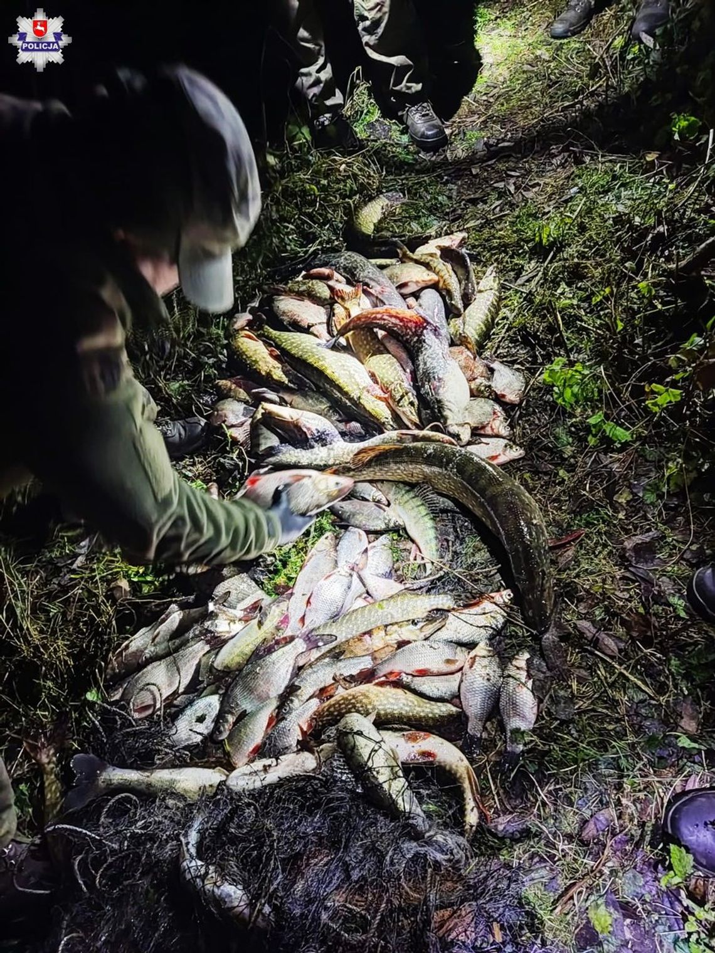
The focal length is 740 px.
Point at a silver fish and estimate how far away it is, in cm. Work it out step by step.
Position in the image: (139, 780)
Edge pixels: (76, 782), (225, 780)
Span in pixels = √((225 − 76)² + (782 − 780)²) = 149 px
Actual span ≈ 36.7 cm
Depth = focal length × actual span / span in pixels = 740 × 36.7 / 149 = 182.3 cm
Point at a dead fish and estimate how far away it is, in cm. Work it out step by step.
Position in the image: (348, 449)
Edge pixels: (268, 462), (451, 437)
Span in pixels = √((451 − 268)² + (462 − 437)²) = 185 px
Actual span ≈ 51.8 cm
Depth = focal length × actual span / span in pixels = 740 × 51.8 / 185 = 207.2 cm
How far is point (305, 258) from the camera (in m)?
2.50
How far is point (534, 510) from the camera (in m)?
2.00
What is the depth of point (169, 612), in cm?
208.5
